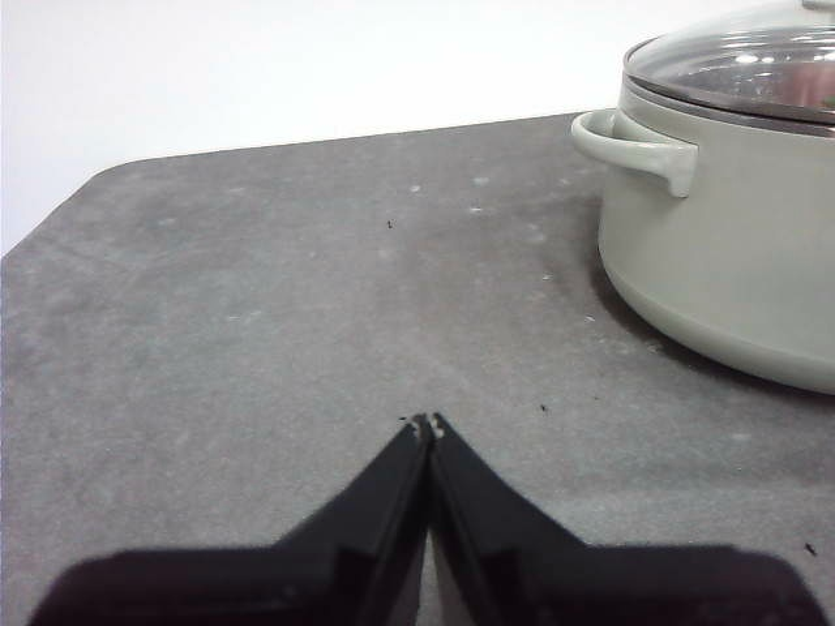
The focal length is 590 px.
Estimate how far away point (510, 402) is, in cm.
31.1
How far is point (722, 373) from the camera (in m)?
0.32
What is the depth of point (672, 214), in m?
0.28
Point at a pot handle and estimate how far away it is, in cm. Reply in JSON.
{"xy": [662, 155], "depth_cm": 26.6}
